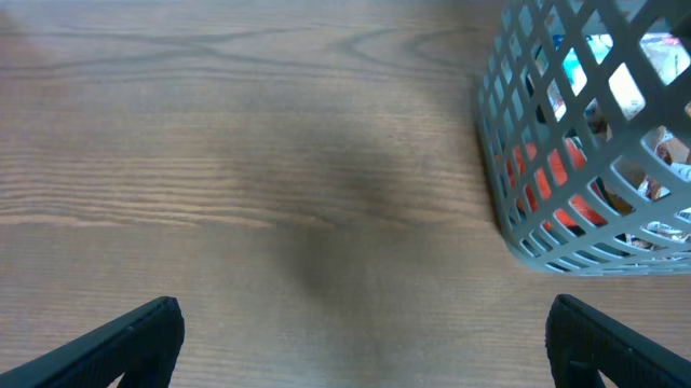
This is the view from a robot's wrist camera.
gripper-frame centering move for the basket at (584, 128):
12.7 cm right, then 2.2 cm up
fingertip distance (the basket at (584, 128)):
17.1 cm
